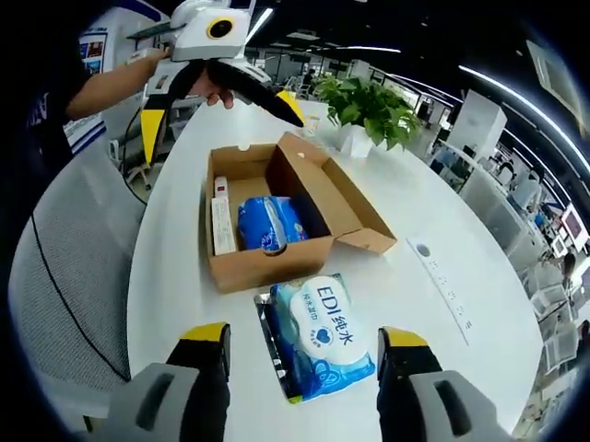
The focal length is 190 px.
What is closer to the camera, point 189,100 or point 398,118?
point 398,118

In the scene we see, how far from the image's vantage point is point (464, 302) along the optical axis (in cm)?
31.4

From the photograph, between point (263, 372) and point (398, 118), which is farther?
point (398, 118)

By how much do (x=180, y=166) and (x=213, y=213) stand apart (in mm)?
334

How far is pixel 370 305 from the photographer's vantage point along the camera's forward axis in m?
0.286

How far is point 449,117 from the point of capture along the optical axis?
359.4 cm

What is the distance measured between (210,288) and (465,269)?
0.585 m

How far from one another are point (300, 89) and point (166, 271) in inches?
241.40

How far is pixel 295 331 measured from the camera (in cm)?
18.5

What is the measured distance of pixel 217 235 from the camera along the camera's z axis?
241 millimetres

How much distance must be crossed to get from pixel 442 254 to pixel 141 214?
2.366ft

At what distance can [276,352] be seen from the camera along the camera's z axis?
0.703 feet

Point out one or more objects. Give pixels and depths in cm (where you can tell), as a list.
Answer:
- power strip [442, 281]: 34.5 cm
- blue-and-white wipes pack [323, 336]: 17.8 cm
- white table [175, 230]: 30.8 cm
- open cardboard shoe box [267, 267]: 23.9 cm
- grey mesh chair [64, 295]
- potted plant [369, 106]: 49.1 cm

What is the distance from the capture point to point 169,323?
0.203 m

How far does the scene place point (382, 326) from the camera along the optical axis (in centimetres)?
26.3

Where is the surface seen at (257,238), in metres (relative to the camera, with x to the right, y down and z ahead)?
(-0.065, 0.003, 0.265)

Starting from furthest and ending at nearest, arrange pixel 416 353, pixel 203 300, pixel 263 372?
pixel 203 300
pixel 263 372
pixel 416 353

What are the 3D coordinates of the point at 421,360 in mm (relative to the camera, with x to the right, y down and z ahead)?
(52, 55, 61)
